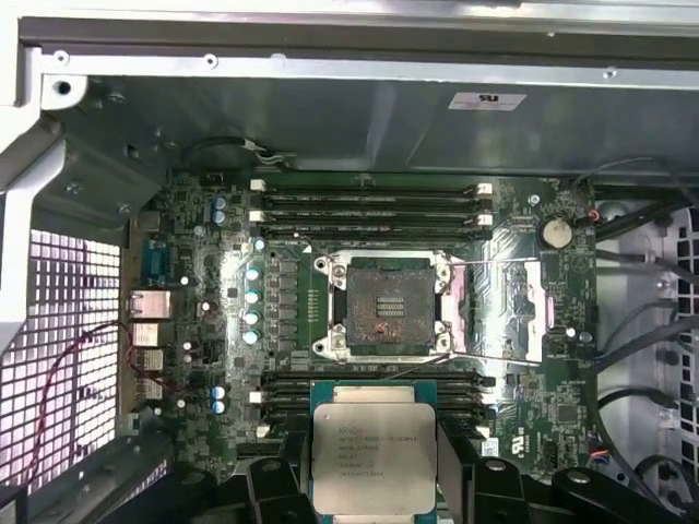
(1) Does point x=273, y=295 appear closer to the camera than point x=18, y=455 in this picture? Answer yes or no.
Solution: no
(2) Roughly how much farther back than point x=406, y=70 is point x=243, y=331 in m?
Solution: approximately 0.14 m
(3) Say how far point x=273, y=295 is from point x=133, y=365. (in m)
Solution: approximately 0.10 m
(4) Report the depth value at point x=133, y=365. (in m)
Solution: approximately 0.27 m
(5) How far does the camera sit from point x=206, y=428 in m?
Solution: approximately 0.29 m
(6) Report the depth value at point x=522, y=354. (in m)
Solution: approximately 0.29 m
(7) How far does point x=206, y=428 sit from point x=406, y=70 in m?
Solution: approximately 0.25 m
